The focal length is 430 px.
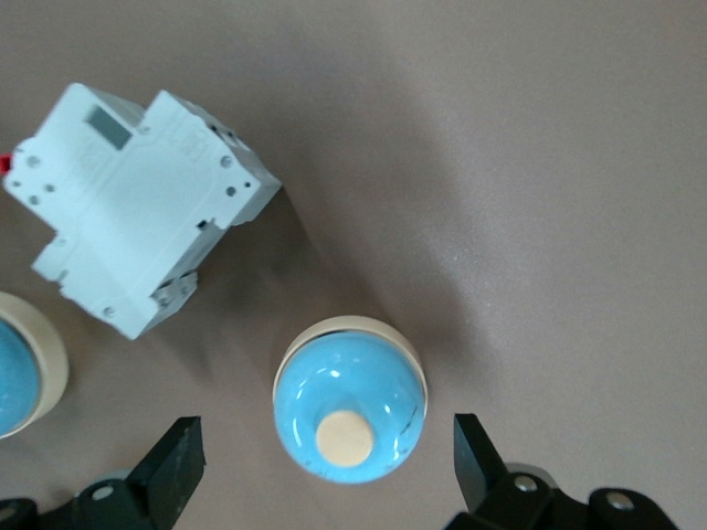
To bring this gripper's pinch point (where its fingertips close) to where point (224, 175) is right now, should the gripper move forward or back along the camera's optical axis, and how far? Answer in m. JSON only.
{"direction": "back", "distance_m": 0.027}

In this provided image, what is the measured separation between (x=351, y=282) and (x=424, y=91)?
0.263 feet

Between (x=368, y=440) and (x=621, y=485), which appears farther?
(x=621, y=485)

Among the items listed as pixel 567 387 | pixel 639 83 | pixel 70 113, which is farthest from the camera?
pixel 567 387

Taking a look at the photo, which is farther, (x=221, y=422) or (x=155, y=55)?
(x=221, y=422)

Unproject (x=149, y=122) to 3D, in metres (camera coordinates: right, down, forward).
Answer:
(-0.066, -0.046, 0.135)

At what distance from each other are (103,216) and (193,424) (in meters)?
0.076

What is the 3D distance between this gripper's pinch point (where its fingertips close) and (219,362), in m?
0.057

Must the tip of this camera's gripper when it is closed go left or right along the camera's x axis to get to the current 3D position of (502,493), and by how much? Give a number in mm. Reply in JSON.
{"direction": "right", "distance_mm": 46}

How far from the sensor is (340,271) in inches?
6.99

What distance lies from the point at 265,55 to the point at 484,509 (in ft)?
0.536

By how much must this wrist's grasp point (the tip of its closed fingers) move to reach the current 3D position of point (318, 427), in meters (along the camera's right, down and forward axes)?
(-0.002, -0.004, -0.017)

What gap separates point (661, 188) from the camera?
16.7 cm

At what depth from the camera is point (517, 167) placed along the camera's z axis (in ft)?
0.549

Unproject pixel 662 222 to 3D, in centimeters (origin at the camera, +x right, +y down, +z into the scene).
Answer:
(12.2, -1.8, 16.9)

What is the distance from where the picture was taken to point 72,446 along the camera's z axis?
0.645 ft

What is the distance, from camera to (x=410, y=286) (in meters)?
0.178

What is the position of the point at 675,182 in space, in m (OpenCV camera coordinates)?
(0.125, -0.033, 0.166)

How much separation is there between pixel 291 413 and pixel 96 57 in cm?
15.6

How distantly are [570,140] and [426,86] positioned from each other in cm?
6.0

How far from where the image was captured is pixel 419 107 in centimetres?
16.4

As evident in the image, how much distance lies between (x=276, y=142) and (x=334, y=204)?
33 mm

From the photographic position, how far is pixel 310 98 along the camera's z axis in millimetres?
165

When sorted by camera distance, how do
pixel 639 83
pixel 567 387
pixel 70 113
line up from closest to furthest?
pixel 70 113, pixel 639 83, pixel 567 387

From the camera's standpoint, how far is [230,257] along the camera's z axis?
17.8 centimetres

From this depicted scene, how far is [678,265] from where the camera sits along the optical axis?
0.172 metres

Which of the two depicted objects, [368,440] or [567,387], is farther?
[567,387]
